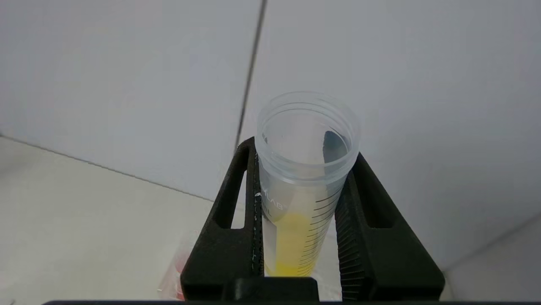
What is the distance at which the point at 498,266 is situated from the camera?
0.39 metres

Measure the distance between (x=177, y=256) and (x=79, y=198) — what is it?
7.22 inches

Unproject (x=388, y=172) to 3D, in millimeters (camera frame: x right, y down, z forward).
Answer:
(147, 20, 348)

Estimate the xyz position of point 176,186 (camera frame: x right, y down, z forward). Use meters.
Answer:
(-0.163, 0.051, 0.465)

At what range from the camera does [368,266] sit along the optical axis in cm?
6.9

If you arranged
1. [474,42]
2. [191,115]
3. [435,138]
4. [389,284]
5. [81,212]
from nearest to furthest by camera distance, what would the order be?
[389,284]
[474,42]
[435,138]
[191,115]
[81,212]

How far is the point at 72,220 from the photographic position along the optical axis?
39.7 centimetres

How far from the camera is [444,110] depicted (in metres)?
0.28

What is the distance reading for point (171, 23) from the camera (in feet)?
0.90

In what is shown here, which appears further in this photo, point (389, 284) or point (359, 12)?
point (359, 12)

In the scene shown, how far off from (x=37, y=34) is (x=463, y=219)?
0.58m

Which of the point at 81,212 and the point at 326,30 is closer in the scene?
the point at 326,30

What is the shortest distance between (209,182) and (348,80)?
265 millimetres

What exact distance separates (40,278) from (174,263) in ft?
0.52

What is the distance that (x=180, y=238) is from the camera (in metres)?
0.42

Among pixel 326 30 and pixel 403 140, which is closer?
pixel 326 30

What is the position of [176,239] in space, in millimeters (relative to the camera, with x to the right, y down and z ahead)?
(-145, 125, 415)

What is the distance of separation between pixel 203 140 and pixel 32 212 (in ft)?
0.90

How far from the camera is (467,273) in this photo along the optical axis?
1.451 ft

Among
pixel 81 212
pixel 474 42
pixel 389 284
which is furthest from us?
pixel 81 212

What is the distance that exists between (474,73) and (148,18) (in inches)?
12.56

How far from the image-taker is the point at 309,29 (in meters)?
0.25

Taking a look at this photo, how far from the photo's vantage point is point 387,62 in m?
0.26
